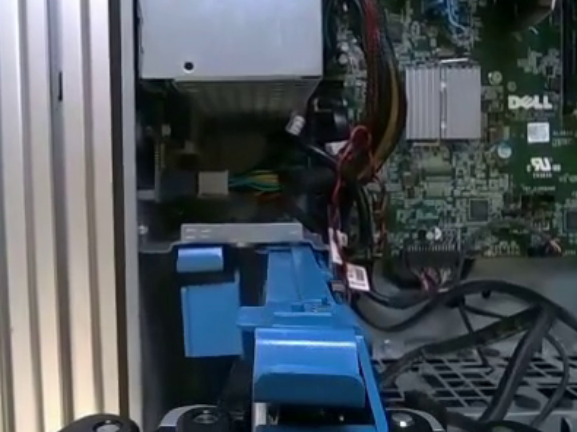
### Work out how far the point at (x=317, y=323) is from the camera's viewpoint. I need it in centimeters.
That's 13.3 centimeters.

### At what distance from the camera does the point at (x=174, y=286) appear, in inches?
The depth is 8.4 inches.

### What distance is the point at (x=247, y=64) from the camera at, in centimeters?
I'd estimate 19.5 centimeters.

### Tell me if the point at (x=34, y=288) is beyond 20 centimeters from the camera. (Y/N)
Y

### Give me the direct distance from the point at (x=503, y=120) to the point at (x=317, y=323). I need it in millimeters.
Straight line: 261 millimeters.

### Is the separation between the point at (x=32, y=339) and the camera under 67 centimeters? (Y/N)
Y

